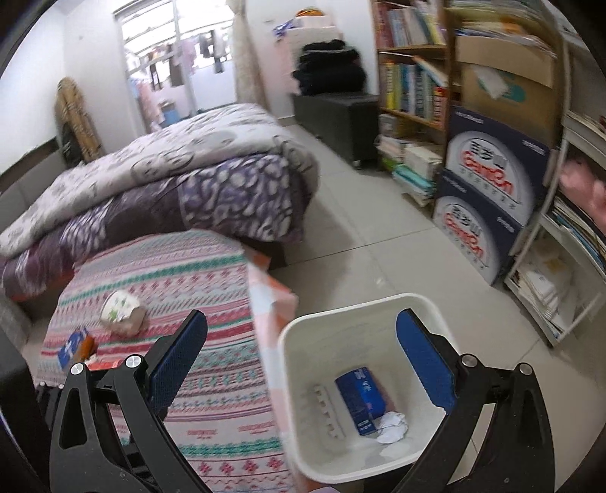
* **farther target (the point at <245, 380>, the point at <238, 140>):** the point at <238, 140>
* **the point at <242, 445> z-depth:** 0.183m
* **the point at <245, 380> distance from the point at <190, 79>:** 2.753m
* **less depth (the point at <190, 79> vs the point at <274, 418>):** the point at <274, 418>
